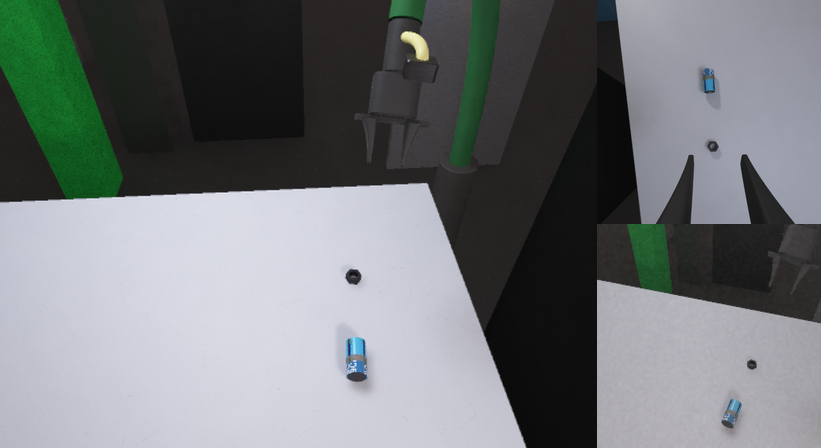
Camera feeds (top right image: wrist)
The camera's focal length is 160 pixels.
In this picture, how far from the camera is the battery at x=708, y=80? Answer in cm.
Approx. 40.9 centimeters.
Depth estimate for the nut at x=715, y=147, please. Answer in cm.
Approx. 41.2 centimeters.
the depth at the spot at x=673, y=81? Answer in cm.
Approx. 43.3 centimeters.
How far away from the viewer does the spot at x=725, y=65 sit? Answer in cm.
Approx. 45.4 centimeters.
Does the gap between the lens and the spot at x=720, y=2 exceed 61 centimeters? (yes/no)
No.
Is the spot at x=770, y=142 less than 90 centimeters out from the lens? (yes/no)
Yes.
